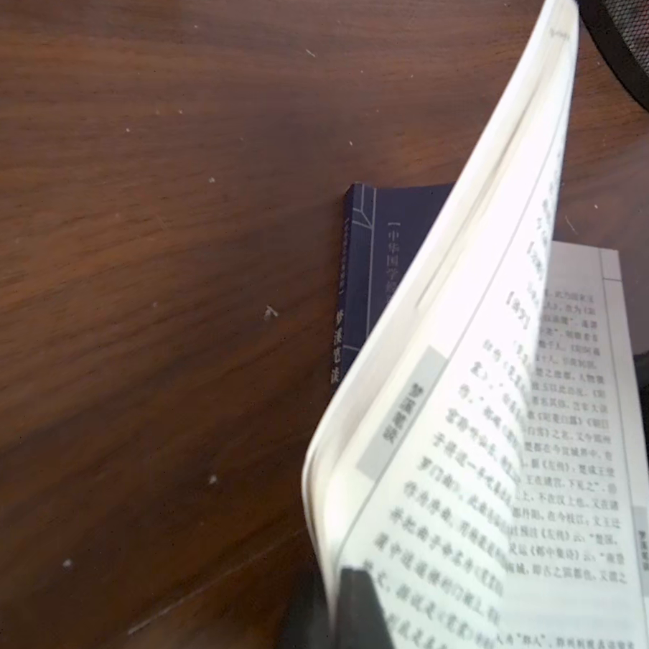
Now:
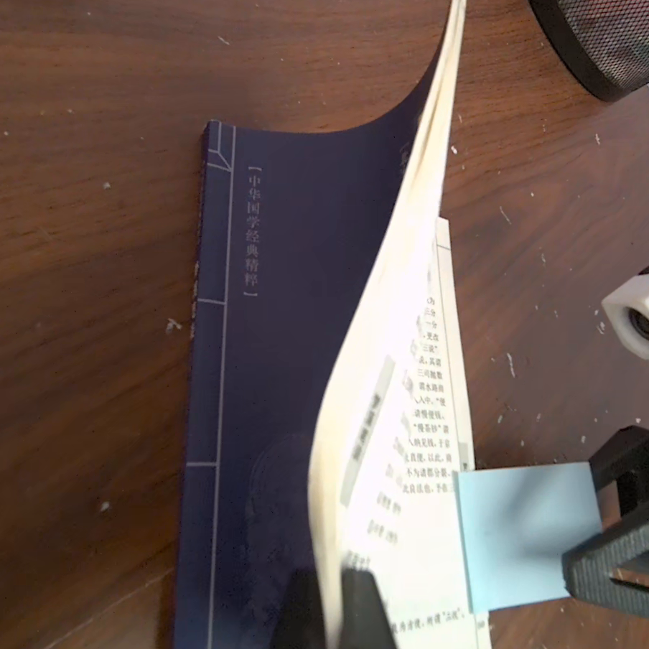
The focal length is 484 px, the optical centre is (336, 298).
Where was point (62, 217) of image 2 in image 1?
[174, 206]
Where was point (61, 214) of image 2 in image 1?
[173, 204]
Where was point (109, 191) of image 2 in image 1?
[213, 185]
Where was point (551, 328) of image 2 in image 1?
hidden
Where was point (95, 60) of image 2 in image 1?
[201, 67]
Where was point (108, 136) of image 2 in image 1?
[212, 135]
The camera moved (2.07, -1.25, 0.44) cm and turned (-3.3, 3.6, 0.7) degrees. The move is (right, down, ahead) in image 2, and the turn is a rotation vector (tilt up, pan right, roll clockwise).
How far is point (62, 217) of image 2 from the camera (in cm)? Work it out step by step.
Match in image 1: (174, 206)
Lens distortion: small
With the camera's turn undone = (174, 206) rotated by (3.3, -3.6, -0.7) degrees = (136, 176)
Disparity in x = 136 - 62 = 74 px
Pixels from centre = 136 - 336 = -200 px
Depth = (focal length * move right - pixels from centre * move ahead) / disparity = (484 * 2.07 - (-200) * 0.44) / 74 = (1001.88 - (-88)) / 74 = 1089.88 / 74 = 14.7 cm
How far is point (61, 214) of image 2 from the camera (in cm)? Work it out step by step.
Match in image 1: (173, 204)
Lens distortion: small
With the camera's turn undone = (173, 204) rotated by (3.3, -3.6, -0.7) degrees = (135, 174)
Disparity in x = 135 - 61 = 74 px
Pixels from centre = 135 - 336 = -201 px
Depth = (focal length * move right - pixels from centre * move ahead) / disparity = (484 * 2.07 - (-201) * 0.44) / 74 = (1001.88 - (-88.44)) / 74 = 1090.32 / 74 = 14.7 cm
